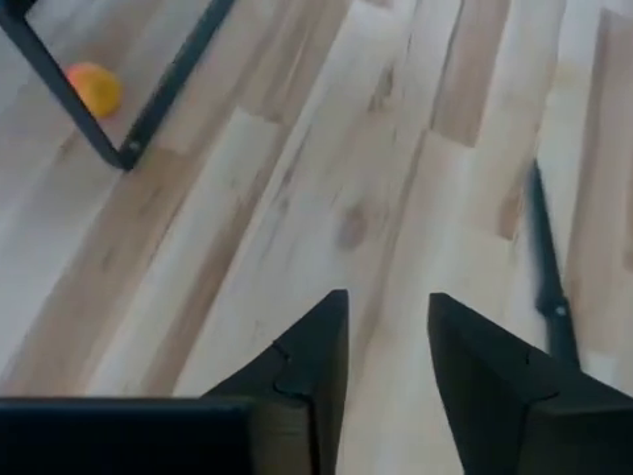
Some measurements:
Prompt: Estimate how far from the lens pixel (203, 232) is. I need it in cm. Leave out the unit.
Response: 28

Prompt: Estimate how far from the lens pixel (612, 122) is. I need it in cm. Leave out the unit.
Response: 35

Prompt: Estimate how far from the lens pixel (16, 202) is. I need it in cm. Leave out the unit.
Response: 27

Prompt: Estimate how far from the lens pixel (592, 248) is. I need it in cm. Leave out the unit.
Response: 30

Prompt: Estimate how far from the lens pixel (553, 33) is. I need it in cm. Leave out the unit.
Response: 37

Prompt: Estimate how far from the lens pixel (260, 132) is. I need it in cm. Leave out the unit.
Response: 31

